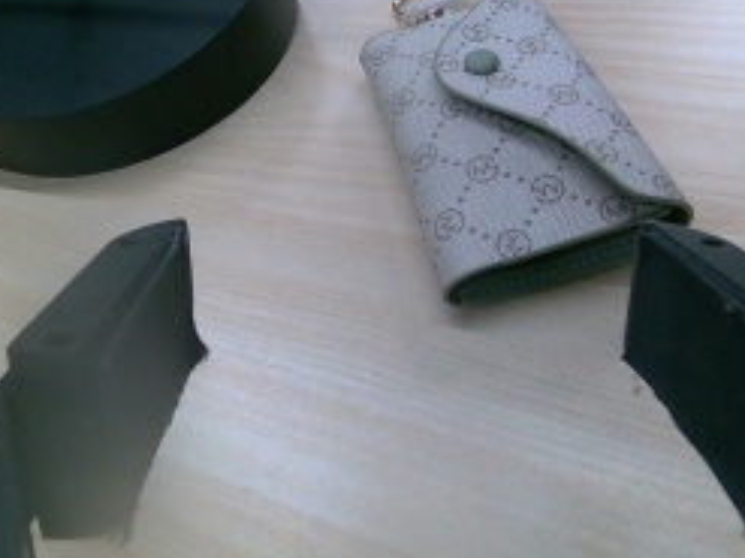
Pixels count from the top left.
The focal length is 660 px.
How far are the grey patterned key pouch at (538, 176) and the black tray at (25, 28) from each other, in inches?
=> 10.0in.
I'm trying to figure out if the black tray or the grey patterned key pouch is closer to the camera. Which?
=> The grey patterned key pouch.
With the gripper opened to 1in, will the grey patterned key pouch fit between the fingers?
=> Nope.
